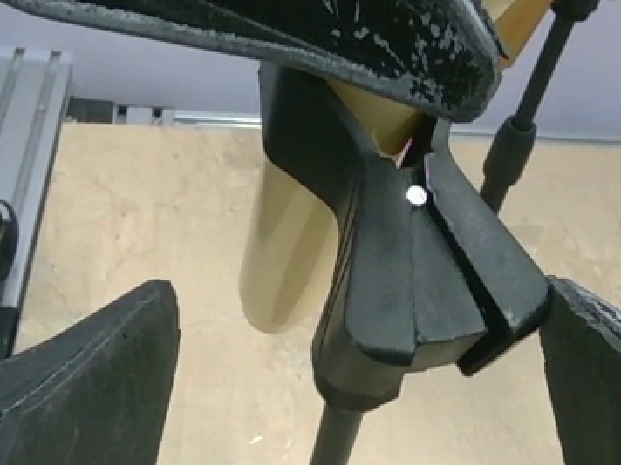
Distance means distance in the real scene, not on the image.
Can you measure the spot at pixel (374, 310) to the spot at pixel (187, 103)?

59.8 centimeters.

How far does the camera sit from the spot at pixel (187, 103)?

70.2 centimeters.

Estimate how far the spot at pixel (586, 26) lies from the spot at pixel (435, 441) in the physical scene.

42.6 centimeters.

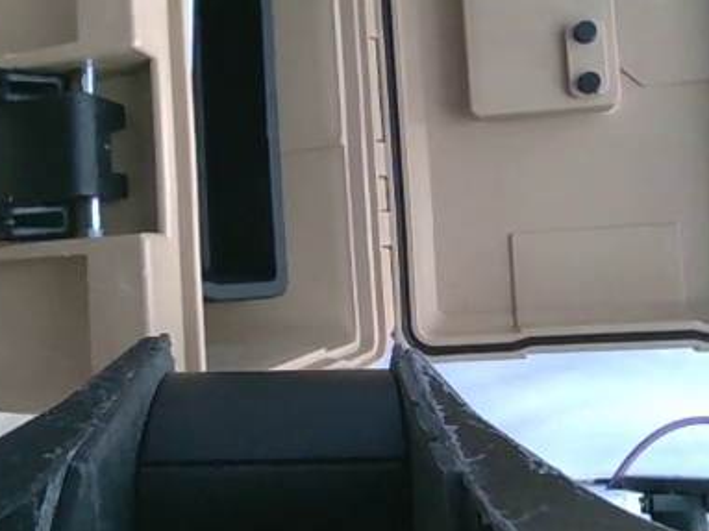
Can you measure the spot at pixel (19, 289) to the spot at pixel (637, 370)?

69.2 centimeters.

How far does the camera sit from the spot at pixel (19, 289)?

24.8 centimeters.

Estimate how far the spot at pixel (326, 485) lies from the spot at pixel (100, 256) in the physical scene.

12.4 centimeters.

